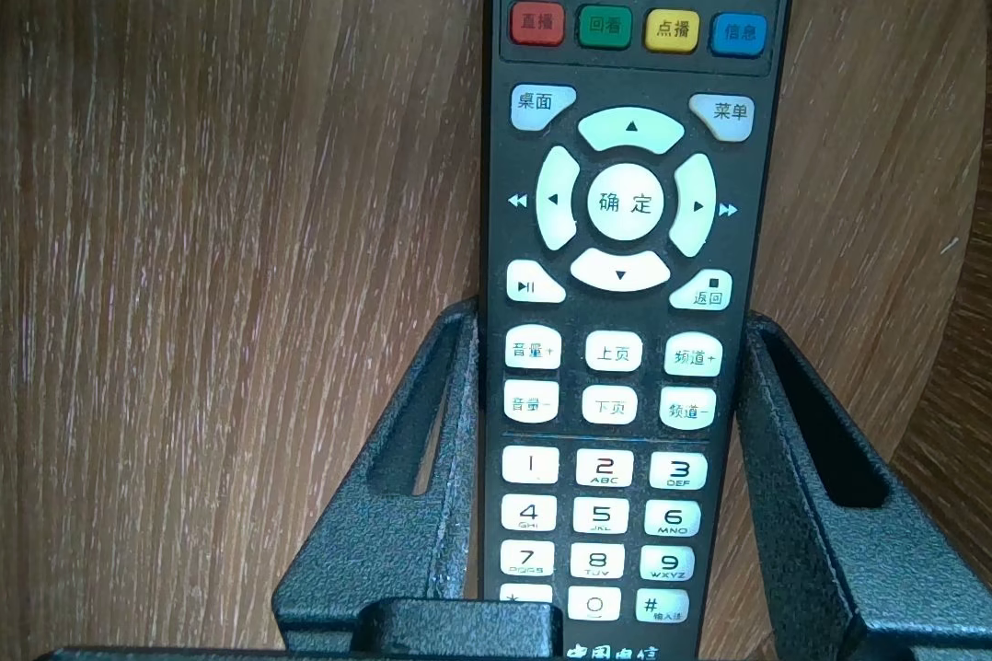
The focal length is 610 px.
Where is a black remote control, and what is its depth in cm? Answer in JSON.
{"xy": [627, 203], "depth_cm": 10.5}
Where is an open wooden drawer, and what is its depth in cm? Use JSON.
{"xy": [199, 275], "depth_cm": 12.9}
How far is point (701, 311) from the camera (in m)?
0.110
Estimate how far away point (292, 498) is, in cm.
14.7
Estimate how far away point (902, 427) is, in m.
0.165
